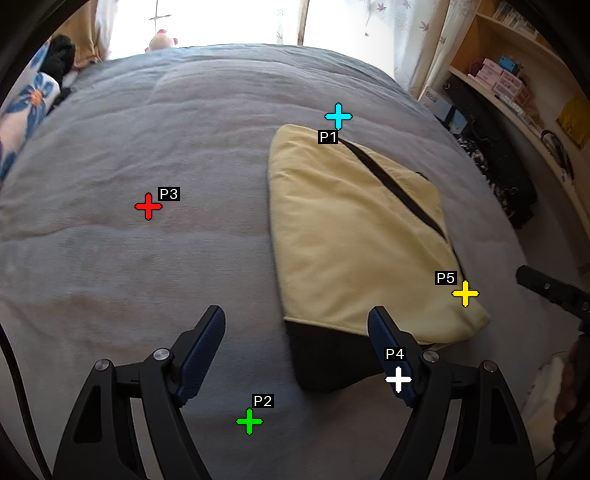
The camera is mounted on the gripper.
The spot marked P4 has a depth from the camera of 7.2 centimeters.
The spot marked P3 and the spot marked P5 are 40.5 centimeters apart.
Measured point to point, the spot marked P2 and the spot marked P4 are 15.0 centimeters apart.
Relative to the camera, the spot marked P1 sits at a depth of 44.5 centimeters.
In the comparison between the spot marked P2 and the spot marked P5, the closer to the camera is the spot marked P2.
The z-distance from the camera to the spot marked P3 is 23.2 centimeters.
